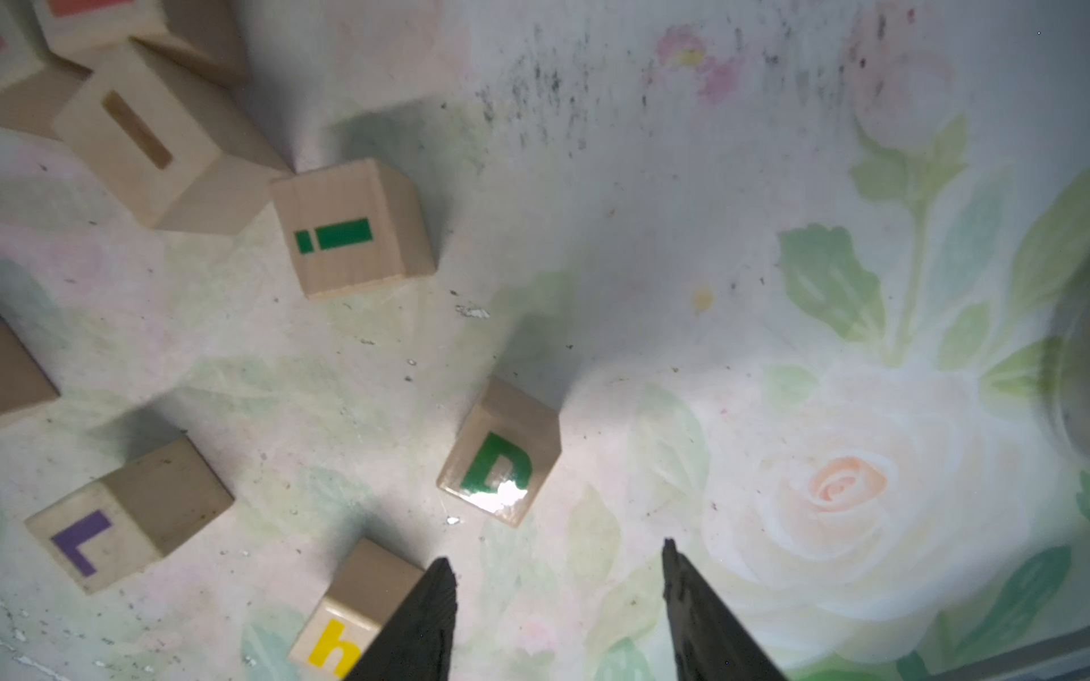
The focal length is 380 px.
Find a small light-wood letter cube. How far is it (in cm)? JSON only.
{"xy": [156, 129], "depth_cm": 9.5}
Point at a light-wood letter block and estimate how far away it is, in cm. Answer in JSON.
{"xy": [505, 452], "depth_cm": 11.6}
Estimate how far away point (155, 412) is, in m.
0.141
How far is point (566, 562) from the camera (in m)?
0.160
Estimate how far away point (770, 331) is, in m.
0.141
